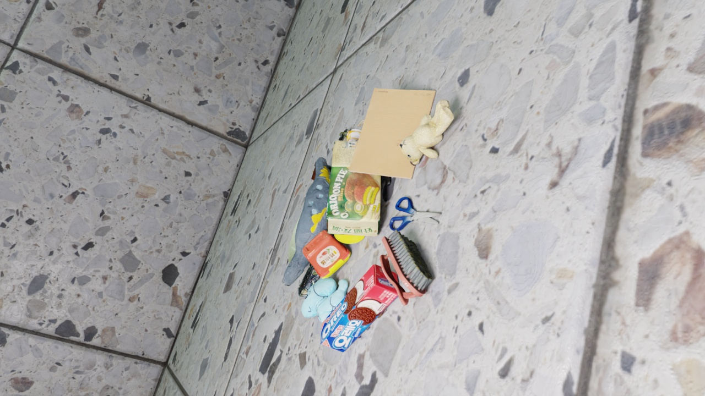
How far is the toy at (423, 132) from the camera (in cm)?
99.1
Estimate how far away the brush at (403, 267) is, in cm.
87.9
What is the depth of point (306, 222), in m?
1.22
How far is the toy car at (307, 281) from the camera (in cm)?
129.9
